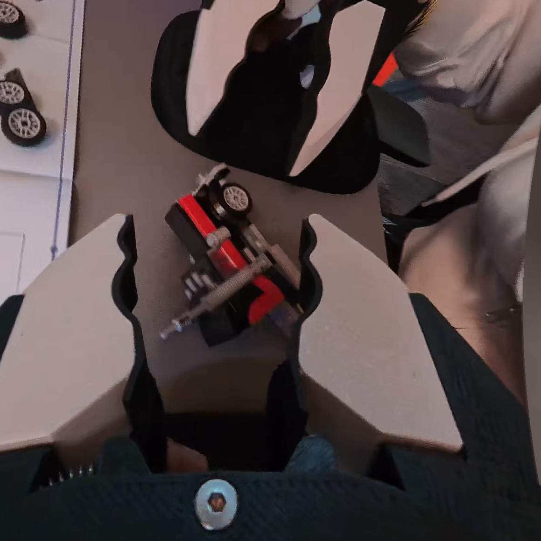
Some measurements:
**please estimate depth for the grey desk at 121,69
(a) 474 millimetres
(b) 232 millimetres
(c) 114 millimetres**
b

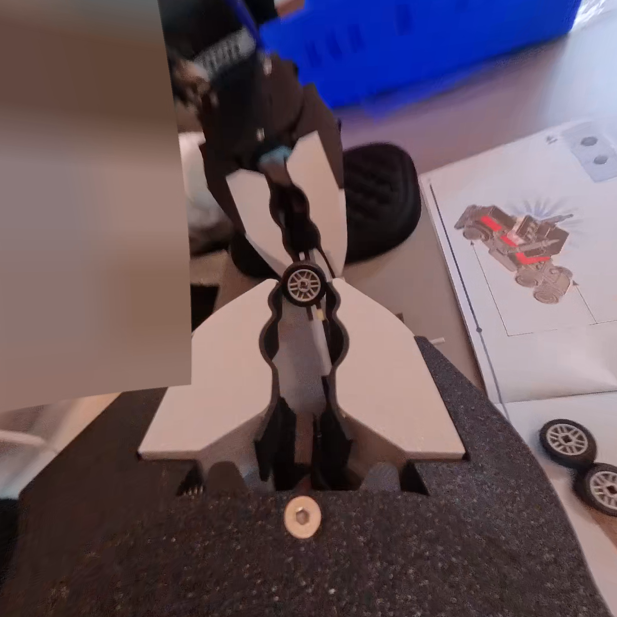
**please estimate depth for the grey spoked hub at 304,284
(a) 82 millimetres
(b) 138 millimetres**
b

